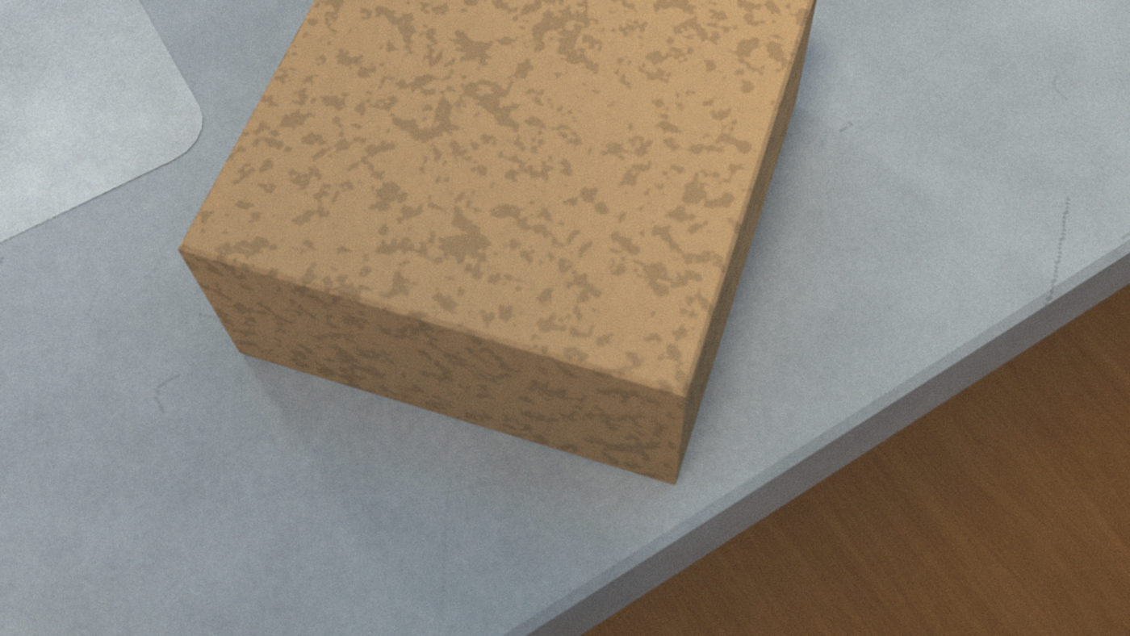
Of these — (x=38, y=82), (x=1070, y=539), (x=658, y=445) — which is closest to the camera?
(x=658, y=445)

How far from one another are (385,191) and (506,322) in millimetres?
36

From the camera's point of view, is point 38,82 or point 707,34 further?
point 38,82

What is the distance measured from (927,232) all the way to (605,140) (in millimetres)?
83

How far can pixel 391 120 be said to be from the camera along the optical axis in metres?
0.241

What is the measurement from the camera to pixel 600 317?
22.0 centimetres

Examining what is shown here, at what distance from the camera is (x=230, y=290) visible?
23.9 centimetres

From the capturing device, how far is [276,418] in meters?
0.262

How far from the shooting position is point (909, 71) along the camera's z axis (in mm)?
297

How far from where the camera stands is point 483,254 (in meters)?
0.226

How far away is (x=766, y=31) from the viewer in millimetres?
248

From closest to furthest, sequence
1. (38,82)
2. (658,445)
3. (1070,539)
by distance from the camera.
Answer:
(658,445) → (38,82) → (1070,539)

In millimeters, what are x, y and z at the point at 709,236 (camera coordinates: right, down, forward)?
(26, -14, 226)

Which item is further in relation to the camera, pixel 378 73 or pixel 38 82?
pixel 38 82

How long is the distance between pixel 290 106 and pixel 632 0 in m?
0.070

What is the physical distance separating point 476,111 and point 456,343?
4.7 cm

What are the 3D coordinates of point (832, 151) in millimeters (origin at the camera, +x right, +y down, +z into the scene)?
(61, -38, 287)

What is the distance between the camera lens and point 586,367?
216mm

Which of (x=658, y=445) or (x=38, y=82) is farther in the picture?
(x=38, y=82)

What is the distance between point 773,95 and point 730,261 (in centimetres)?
3.6

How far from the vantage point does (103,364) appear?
0.269 metres

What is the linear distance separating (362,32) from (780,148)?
0.097m

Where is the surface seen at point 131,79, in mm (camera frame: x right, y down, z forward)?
(-104, -57, 304)
